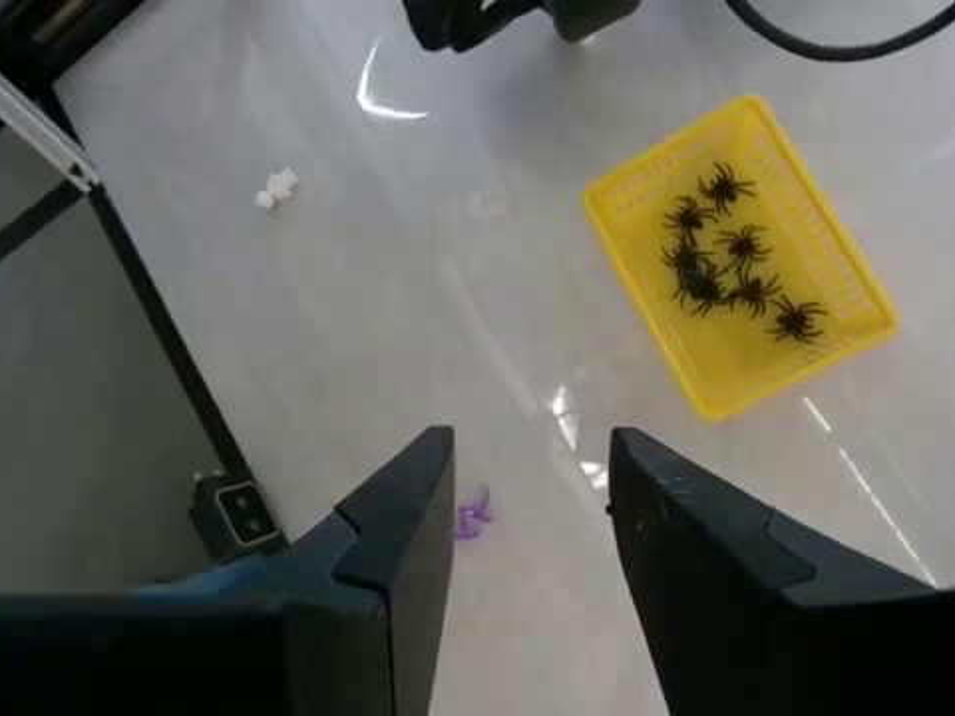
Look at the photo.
How far forward must the end effector still travel before its fingertips come level with the yellow basket at pixel (x=731, y=358)? Tell me briefly.
Something like 27.4 cm.
Where is the yellow basket at pixel (x=731, y=358) left-right relative to the gripper fingers, and how far? Tell me briefly.
Looks like 13.9 cm to the right.
